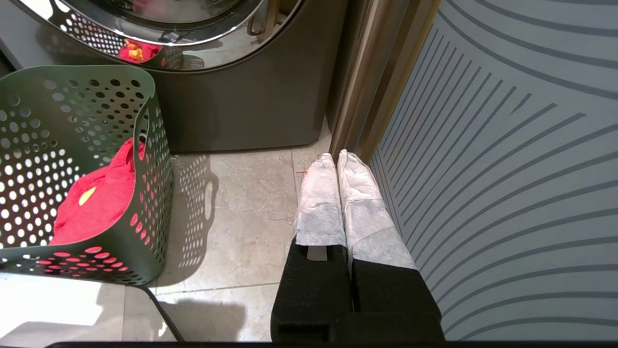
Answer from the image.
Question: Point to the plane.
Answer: I can't spot any plane.

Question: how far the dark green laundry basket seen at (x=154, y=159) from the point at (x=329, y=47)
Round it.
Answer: 43 cm

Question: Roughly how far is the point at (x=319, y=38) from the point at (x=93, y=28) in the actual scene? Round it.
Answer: 42 cm

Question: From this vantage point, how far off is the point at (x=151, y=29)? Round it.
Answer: 59 cm

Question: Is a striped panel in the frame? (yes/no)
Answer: Yes

